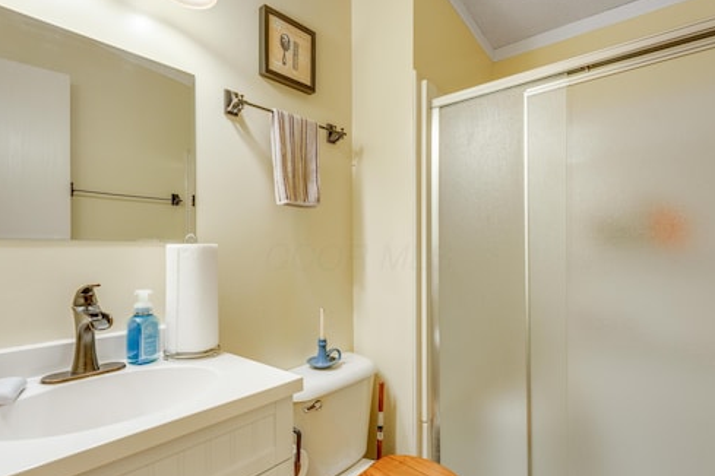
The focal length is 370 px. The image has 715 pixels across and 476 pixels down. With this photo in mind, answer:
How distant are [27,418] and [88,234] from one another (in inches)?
16.4

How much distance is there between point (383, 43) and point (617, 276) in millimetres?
1244

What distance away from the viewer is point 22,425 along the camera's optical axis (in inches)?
27.2

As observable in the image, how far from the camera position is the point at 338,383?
1.22m

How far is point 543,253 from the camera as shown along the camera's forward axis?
4.21 feet

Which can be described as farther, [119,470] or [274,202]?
[274,202]

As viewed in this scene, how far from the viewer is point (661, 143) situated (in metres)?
1.10

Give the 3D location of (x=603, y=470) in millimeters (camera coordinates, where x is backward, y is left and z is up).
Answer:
(-1158, -791, -751)

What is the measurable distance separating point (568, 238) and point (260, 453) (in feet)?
3.66

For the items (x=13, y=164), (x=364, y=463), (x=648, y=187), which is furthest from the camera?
(x=364, y=463)

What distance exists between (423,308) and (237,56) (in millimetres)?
1121

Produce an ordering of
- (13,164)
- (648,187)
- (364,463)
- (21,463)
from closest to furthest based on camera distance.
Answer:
(21,463) → (13,164) → (648,187) → (364,463)

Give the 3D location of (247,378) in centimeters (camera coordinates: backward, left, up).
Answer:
(-81, 24, -31)

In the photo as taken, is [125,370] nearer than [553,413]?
Yes

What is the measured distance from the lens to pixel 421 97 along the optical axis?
1.51 m

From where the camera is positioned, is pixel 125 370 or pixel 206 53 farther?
pixel 206 53

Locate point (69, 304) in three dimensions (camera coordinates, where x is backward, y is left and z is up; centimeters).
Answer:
(-88, 69, -16)

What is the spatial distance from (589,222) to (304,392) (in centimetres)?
105

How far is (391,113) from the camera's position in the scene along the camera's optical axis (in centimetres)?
156

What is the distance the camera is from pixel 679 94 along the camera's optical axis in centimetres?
108

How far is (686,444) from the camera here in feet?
3.43

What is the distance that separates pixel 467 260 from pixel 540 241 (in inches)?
10.9

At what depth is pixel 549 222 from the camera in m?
1.27
